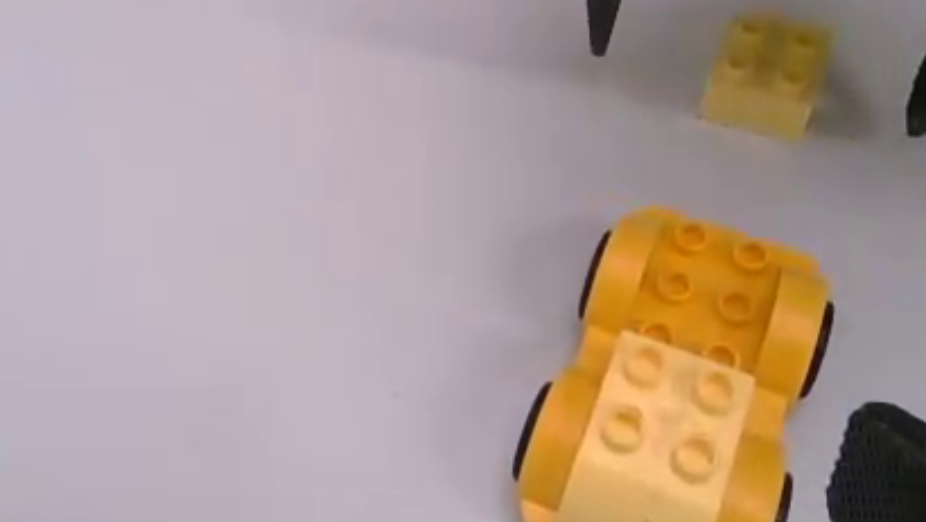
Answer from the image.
With y measured upward from the image's bottom edge, which of the lighter yellow block seen at (651, 457) or the car seen at (710, 285) comes first when sorting by y ascending?

the lighter yellow block

If only the lighter yellow block seen at (651, 457) can be moved, which way, left or right, should it go in the camera image to line up with the gripper?

left

